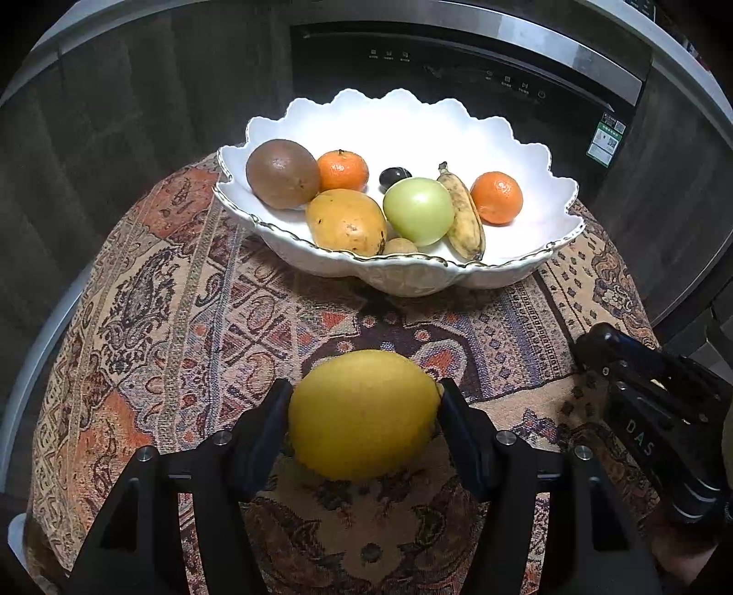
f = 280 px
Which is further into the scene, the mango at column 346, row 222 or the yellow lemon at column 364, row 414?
the mango
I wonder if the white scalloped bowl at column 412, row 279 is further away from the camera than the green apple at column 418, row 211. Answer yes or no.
no
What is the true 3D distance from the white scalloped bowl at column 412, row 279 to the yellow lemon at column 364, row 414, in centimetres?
6.2 cm
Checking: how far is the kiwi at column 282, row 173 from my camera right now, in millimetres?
167 mm
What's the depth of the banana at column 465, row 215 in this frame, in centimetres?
18.2 cm
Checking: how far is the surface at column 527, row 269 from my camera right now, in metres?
0.122 m
